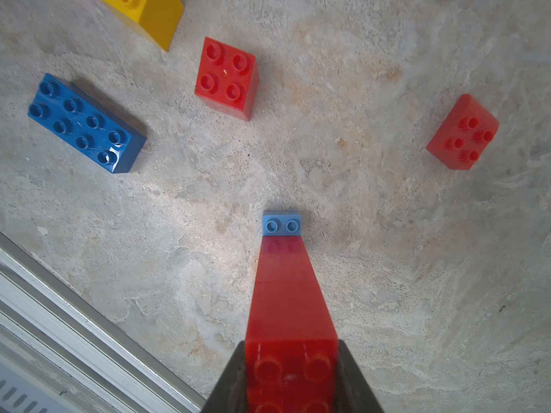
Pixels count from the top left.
**Tell me the gap between the fingertips and the dark blue brick at (78, 119).**
0.190 m.

